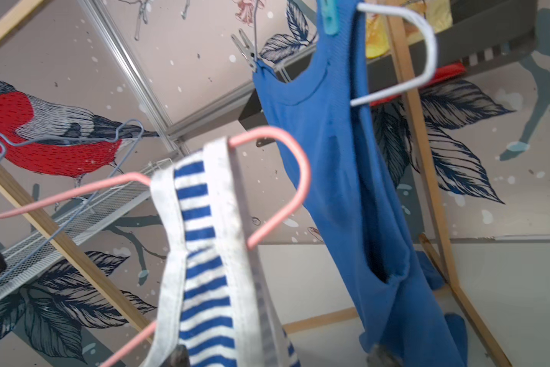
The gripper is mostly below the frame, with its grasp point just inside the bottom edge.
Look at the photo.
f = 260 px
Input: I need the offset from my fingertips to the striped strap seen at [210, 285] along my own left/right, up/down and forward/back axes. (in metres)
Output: 0.031 left, 0.007 up and 0.028 forward
